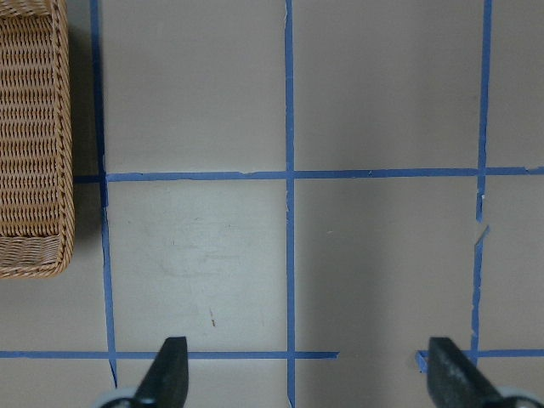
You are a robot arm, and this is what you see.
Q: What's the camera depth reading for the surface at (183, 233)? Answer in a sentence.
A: The surface at (183, 233) appears at a camera distance of 0.504 m.
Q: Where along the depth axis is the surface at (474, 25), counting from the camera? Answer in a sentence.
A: The picture puts the surface at (474, 25) at a depth of 0.471 m.
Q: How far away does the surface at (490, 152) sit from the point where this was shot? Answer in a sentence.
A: The distance between the lens and the surface at (490, 152) is 0.486 m.
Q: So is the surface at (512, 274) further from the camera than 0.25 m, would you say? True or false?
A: true
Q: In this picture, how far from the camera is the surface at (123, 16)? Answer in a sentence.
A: The surface at (123, 16) lies at roughly 0.478 m from the camera.
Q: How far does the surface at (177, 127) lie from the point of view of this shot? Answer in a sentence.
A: In camera coordinates, the surface at (177, 127) has a depth of 0.491 m.
